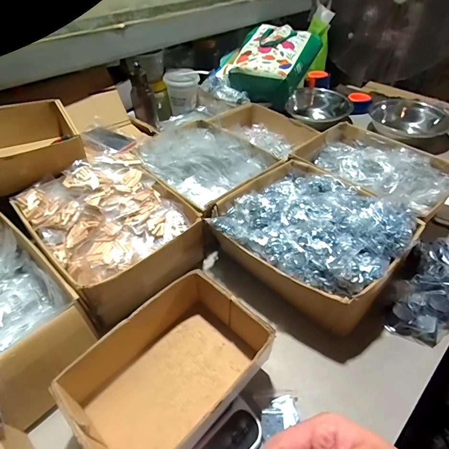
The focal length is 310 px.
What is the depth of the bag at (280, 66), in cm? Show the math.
Opposite edges: (295, 30), (252, 102)
Real size ~ 29.4 cm
Size in the image = sqrt((295 - 252)**2 + (102 - 30)**2) = 84 px
Depth = focal length * real size / size in the image = 310 * 29.4 / 84 = 108.5 cm
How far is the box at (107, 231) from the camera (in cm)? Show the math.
Opposite edges: (70, 165), (160, 290)
Real size ~ 32.4 cm
Size in the image = sqrt((160 - 70)**2 + (290 - 165)**2) = 154 px
Depth = focal length * real size / size in the image = 310 * 32.4 / 154 = 65.2 cm
